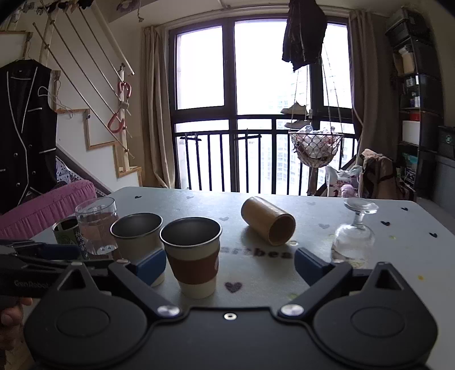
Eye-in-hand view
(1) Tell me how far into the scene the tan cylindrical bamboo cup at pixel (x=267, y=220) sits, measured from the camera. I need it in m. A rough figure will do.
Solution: 0.39 m
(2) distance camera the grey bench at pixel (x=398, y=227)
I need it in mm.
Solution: 413 mm
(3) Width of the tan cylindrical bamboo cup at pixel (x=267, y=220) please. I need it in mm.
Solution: 67 mm
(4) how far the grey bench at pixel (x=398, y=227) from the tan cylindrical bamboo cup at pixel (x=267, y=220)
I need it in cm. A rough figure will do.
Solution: 36 cm
